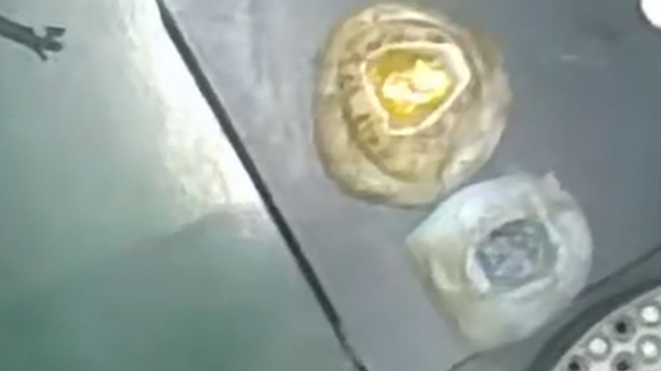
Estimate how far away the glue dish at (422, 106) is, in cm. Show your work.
Endpoints: (410, 5), (410, 208)
Real size ≈ 4.2 cm
Size in pixels = 208 - 5 = 203 px
Focal length ≈ 1210 px
Distance from the camera = focal length * real size / size in pixels = 1210 * 4.2 / 203 = 25.0 cm
